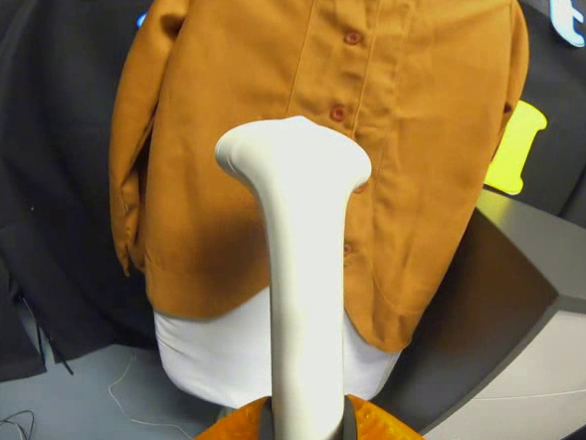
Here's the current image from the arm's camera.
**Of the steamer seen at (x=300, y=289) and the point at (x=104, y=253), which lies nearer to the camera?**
the steamer seen at (x=300, y=289)

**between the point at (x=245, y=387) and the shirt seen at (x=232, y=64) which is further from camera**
the point at (x=245, y=387)

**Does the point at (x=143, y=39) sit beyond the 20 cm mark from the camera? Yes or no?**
yes

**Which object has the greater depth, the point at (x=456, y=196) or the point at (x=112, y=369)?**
the point at (x=112, y=369)

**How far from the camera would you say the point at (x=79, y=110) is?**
62.9 cm

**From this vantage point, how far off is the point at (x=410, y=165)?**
32.8 cm

